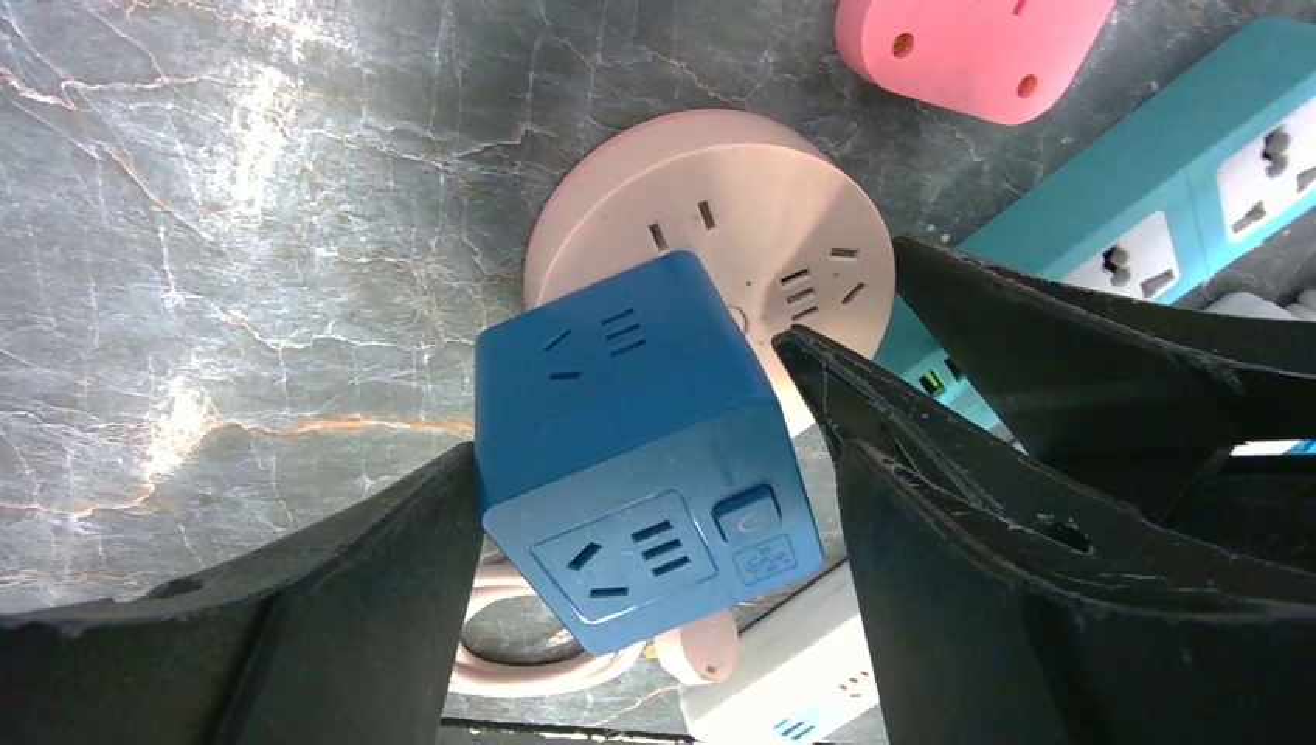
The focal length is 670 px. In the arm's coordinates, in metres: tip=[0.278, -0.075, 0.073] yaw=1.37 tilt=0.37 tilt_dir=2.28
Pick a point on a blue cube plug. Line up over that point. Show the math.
Blue cube plug: pixel (646, 503)
Spot straight below the gripper: (659, 458)
Offset right in the image ≈ -0.008 m
Offset up in the image ≈ 0.010 m (as if seen from straight overhead; perspective puts the point's pixel below the landing spot)
Image right, in the arm's axes = (cos(yaw), sin(yaw)) = (cos(1.37), sin(1.37)) = (0.199, 0.980)
Image up, in the arm's axes = (-sin(yaw), cos(yaw)) = (-0.980, 0.199)
Move = offset right * image right + offset up * image up = -0.008 * (0.199, 0.980) + 0.010 * (-0.980, 0.199) = (-0.011, -0.006) m
New position = tip + move = (0.278, -0.075) + (-0.011, -0.006) = (0.267, -0.081) m
Length of the move = sqrt((-0.011)^2 + (-0.006)^2) = 0.013 m
Lined up to begin with (within 0.02 m)? 0.013 < 0.02, so yes
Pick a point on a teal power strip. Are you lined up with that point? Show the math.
Teal power strip: pixel (1212, 146)
Spot straight below the gripper: (659, 458)
Offset right in the image ≈ 0.163 m
Offset up in the image ≈ 0.048 m
Image right, in the arm's axes = (cos(yaw), sin(yaw)) = (cos(1.37), sin(1.37)) = (0.199, 0.980)
Image up, in the arm's axes = (-sin(yaw), cos(yaw)) = (-0.980, 0.199)
Move = offset right * image right + offset up * image up = 0.163 * (0.199, 0.980) + 0.048 * (-0.980, 0.199) = (-0.015, 0.169) m
New position = tip + move = (0.278, -0.075) + (-0.015, 0.169) = (0.263, 0.094) m
Length of the move = sqrt((-0.015)^2 + 0.169^2) = 0.170 m
Lined up (within 0.02 m)? 0.170 >= 0.02, so no
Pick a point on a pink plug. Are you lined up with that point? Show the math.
Pink plug: pixel (980, 58)
Spot straight below the gripper: (659, 458)
Offset right in the image ≈ 0.094 m
Offset up in the image ≈ 0.071 m
Image right, in the arm's axes = (cos(yaw), sin(yaw)) = (cos(1.37), sin(1.37)) = (0.199, 0.980)
Image up, in the arm's axes = (-sin(yaw), cos(yaw)) = (-0.980, 0.199)
Move = offset right * image right + offset up * image up = 0.094 * (0.199, 0.980) + 0.071 * (-0.980, 0.199) = (-0.051, 0.106) m
New position = tip + move = (0.278, -0.075) + (-0.051, 0.106) = (0.227, 0.031) m
Length of the move = sqrt((-0.051)^2 + 0.106^2) = 0.118 m
Lined up (within 0.02 m)? 0.118 >= 0.02, so no
